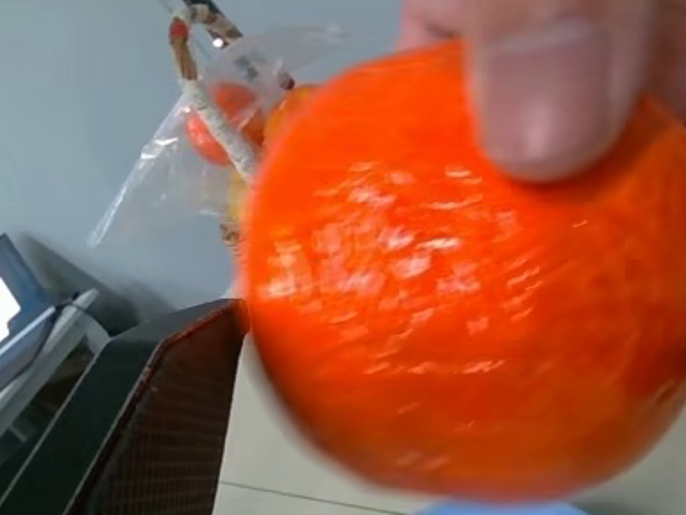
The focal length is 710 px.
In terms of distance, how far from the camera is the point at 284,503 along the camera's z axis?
435 mm

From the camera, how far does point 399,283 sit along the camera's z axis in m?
0.083

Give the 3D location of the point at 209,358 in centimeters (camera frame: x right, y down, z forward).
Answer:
(-1.6, 1.3, 8.8)

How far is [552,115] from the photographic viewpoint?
3.06 inches

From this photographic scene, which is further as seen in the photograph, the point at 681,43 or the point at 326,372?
the point at 681,43

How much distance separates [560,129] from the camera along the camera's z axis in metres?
0.078

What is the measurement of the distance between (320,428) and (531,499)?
1.21 inches

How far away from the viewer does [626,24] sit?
3.11 inches

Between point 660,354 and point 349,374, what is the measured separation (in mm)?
38

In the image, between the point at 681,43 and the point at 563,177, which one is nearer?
the point at 563,177

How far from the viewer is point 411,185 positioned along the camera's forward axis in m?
0.086

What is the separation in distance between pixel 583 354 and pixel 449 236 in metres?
0.021

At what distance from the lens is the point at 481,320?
8.0 centimetres

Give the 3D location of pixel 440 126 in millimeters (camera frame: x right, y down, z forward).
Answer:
(12, -16, 88)

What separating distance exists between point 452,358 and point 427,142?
27 millimetres

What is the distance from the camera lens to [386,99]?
94mm

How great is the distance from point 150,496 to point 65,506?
0.041ft

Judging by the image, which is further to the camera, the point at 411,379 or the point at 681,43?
the point at 681,43

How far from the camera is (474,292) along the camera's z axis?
0.080 meters

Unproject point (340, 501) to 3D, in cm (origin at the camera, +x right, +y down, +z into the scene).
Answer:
(-0.1, 14.1, 40.4)
